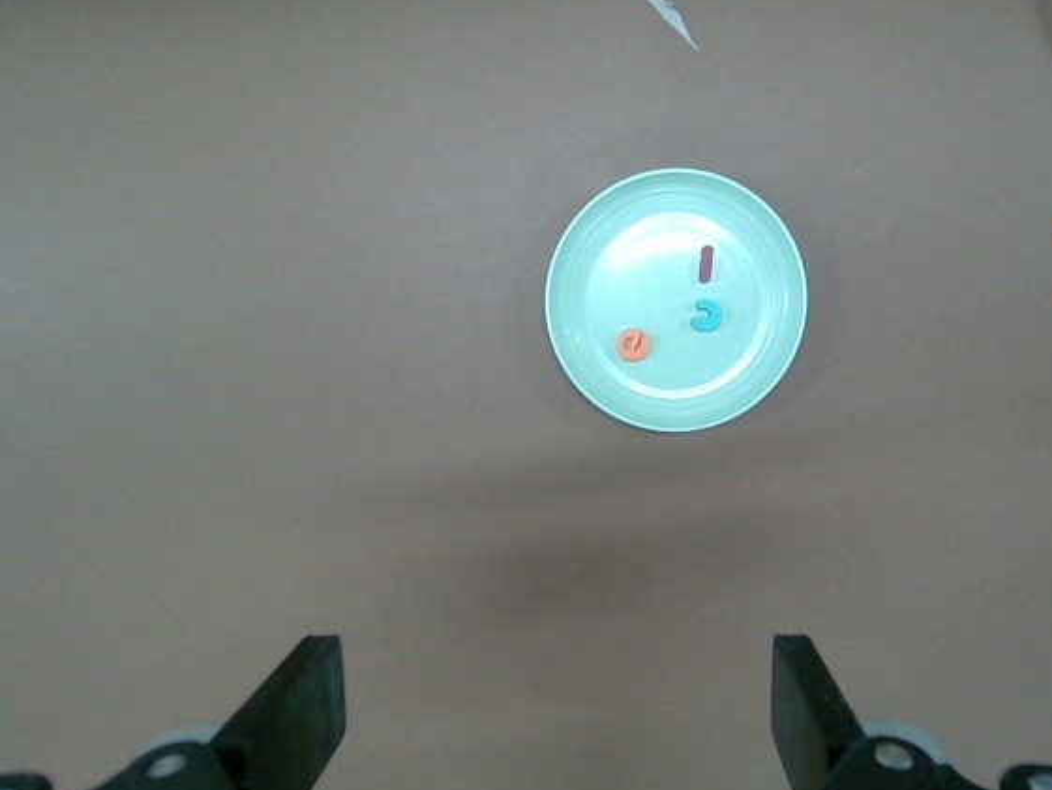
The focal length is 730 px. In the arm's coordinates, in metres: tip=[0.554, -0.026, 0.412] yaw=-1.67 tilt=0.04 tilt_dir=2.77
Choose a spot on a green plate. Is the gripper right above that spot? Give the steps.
Green plate: pixel (597, 370)
Going straight down, the gripper lands at: (599, 389)
Gap right in the image ≈ -0.001 m
Gap up in the image ≈ 0.014 m
Image right, in the arm's axes = (cos(yaw), sin(yaw)) = (cos(-1.67), sin(-1.67)) = (-0.099, -0.995)
Image up, in the arm's axes = (-sin(yaw), cos(yaw)) = (0.995, -0.099)
Move = gap right · image right + gap up · image up = -0.001 · (-0.099, -0.995) + 0.014 · (0.995, -0.099) = (0.014, 0.000) m
Target = tip + move = (0.554, -0.026) + (0.014, 0.000) = (0.568, -0.026) m
Distance to move = √(0.014² + 0.000²) = 0.014 m
Lined up (within 0.02 m)? 0.014 < 0.02, so yes
